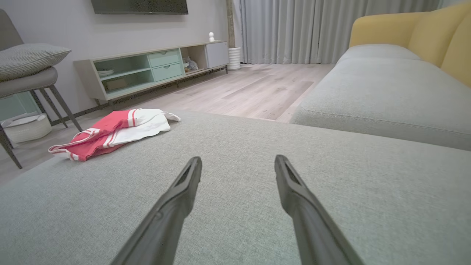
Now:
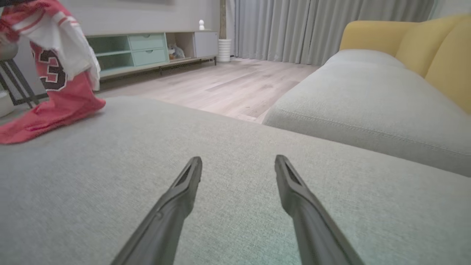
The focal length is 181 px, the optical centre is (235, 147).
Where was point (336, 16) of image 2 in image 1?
[343, 13]
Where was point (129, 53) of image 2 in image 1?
[149, 70]
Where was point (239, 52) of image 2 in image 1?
[248, 59]
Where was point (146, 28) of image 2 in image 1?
[162, 45]
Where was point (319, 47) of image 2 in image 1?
[328, 46]
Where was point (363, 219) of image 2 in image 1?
[403, 185]
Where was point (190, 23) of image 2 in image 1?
[201, 36]
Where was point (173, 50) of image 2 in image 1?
[187, 64]
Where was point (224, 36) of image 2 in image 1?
[233, 45]
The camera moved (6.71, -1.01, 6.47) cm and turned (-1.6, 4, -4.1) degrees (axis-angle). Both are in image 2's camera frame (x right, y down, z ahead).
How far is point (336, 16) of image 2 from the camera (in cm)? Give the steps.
Match in image 1: (343, 13)
Lens distortion: small
Corrected for the turn = (343, 13) rotated by (1.6, -4, 4.1) degrees = (338, 18)
Parallax in x = 338 − 336 = 2 px, too small to triangulate
Depth by eye ≈ 271.7 cm
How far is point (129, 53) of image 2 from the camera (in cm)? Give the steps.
Match in image 1: (149, 70)
Lens distortion: small
Corrected for the turn = (149, 70) rotated by (1.6, -4, 4.1) degrees = (138, 54)
Parallax in x = 138 − 129 = 9 px, too small to triangulate
Depth by eye ≈ 183.4 cm
